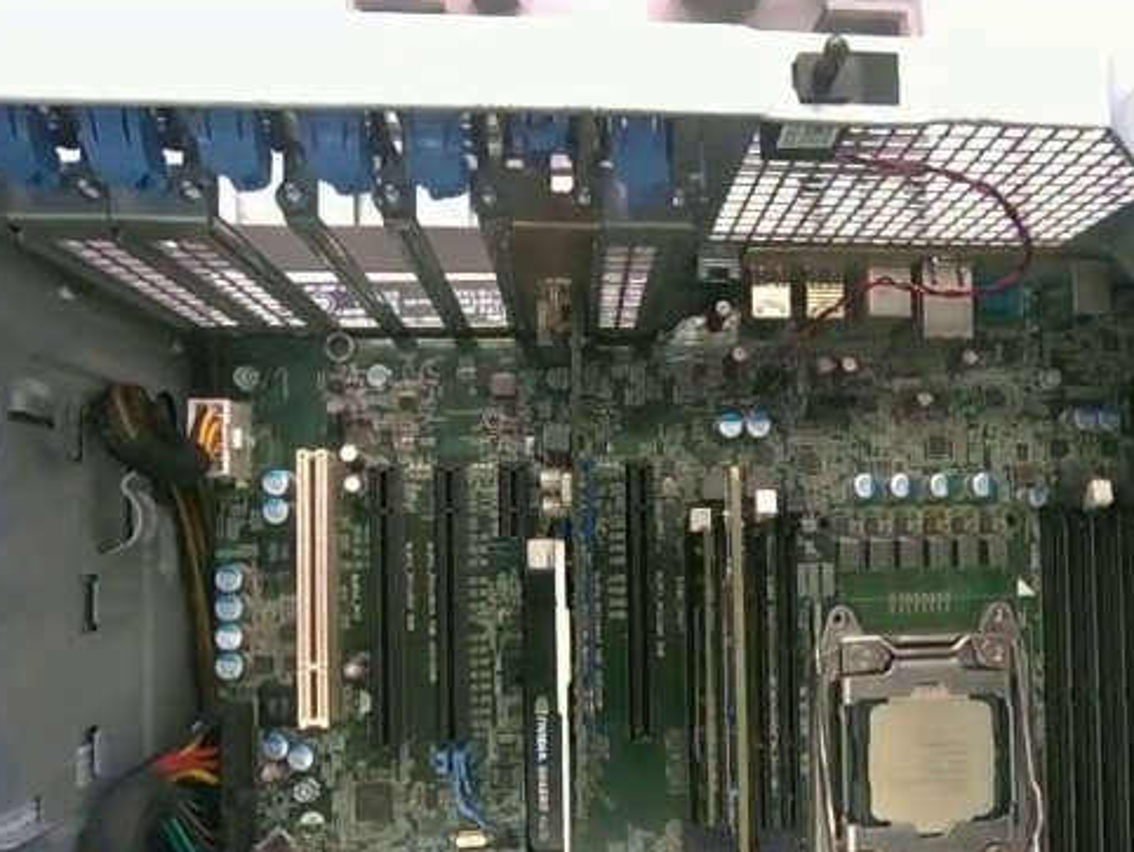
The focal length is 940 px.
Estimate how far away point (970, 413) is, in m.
0.323
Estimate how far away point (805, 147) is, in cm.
18.2
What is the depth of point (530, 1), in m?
0.324
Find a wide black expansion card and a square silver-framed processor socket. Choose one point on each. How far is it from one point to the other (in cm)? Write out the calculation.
Wide black expansion card: pixel (544, 709), depth: about 23.6 cm
Square silver-framed processor socket: pixel (935, 754), depth: about 30.9 cm
Difference in the image plane: about 12.3 cm
Depth difference = 30.9 - 23.6 = 7.3 cm
Distance = sqrt(difference in the image plane^2 + depth difference^2) = sqrt(12.3^2 + 7.3^2) = 14.3 cm
